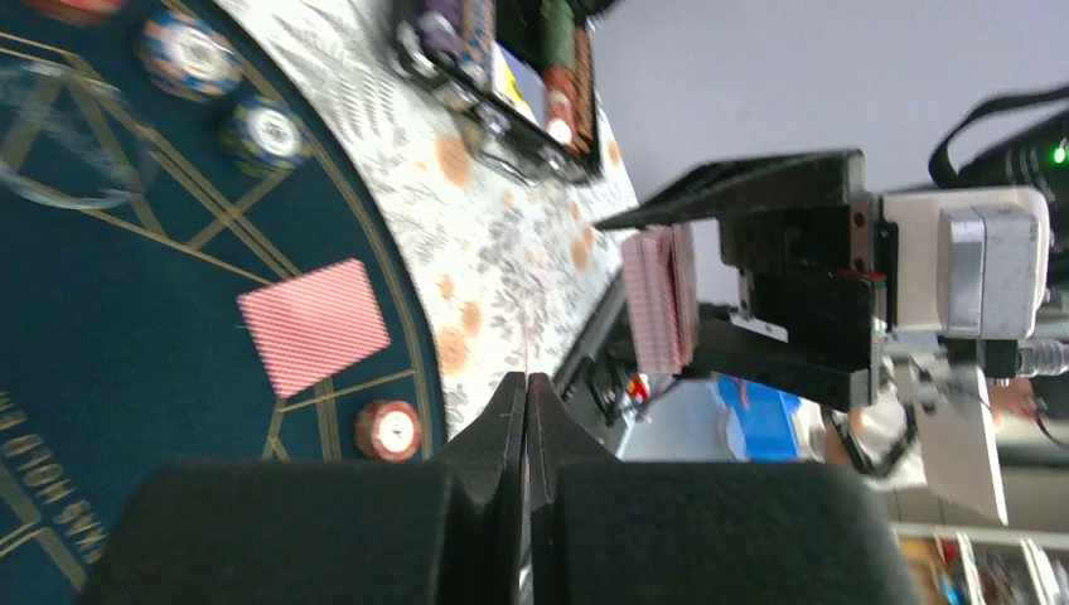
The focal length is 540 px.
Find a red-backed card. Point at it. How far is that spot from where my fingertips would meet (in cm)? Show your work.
Where the fingertips would meet: pixel (529, 376), depth ≈ 14.9 cm
Red-backed card: pixel (313, 315), depth ≈ 33.7 cm
Ahead = object depth - fingertip depth = 33.7 - 14.9 = 18.8 cm
Right of the fingertips ≈ -13.7 cm
Down from the fingertips ≈ -1.4 cm
Straight-line distance = √(ahead² + right² + down²) = √(18.8² + (-13.7)² + (-1.4)²) = 23.3 cm
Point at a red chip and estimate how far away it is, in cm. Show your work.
Position in the image: (387, 435)
Edges: (354, 431), (421, 431)
Apparent size = 421 - 354 = 67 px
Physical size ≈ 4.5 cm
Depth = focal length × physical size / apparent size = 540 × 4.5 / 67 = 36.3 cm
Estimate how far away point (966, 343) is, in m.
0.197
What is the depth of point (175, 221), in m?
0.278
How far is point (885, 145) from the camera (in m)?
0.722
